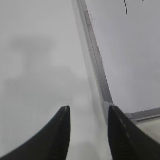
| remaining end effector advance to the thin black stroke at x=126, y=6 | 0.345m |
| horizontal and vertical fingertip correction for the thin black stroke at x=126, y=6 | right: 0.095m, up: 0.086m |
